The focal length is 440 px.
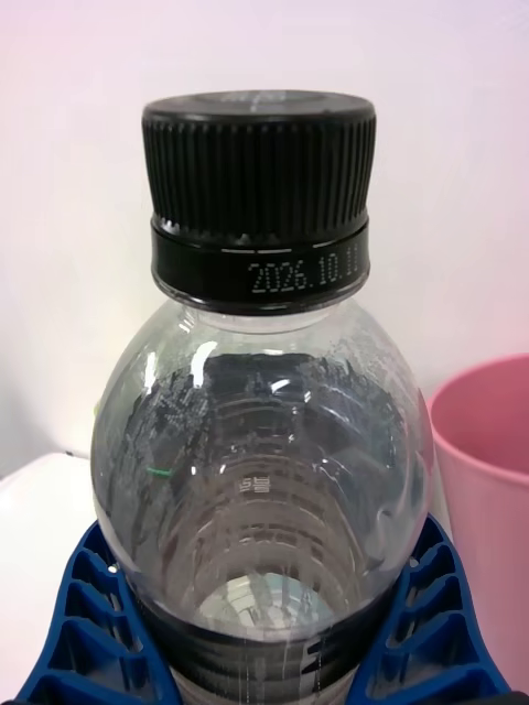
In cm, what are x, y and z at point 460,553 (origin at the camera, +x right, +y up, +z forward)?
(12.5, -12.4, 26.8)

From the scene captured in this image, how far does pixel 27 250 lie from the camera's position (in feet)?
2.357

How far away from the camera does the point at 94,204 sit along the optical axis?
571 millimetres

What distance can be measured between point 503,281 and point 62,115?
21.27 inches

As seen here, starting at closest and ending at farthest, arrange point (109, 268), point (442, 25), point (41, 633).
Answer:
1. point (442, 25)
2. point (41, 633)
3. point (109, 268)

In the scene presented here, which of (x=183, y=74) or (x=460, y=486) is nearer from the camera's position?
(x=460, y=486)

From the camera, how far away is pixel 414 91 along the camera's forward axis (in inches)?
12.34

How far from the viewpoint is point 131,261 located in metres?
0.571

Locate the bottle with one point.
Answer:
[259, 441]

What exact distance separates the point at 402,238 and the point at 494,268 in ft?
0.242

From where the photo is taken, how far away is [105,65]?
0.471 metres

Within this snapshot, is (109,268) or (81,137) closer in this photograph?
(81,137)

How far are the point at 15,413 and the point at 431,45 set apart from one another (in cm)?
109.1

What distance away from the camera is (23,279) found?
29.98 inches

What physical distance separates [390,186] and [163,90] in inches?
10.36

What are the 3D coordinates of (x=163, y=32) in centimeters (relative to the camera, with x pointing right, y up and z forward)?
(-9.4, 31.6, 41.7)

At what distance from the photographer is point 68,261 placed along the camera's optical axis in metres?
0.659

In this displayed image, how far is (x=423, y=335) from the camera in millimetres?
377
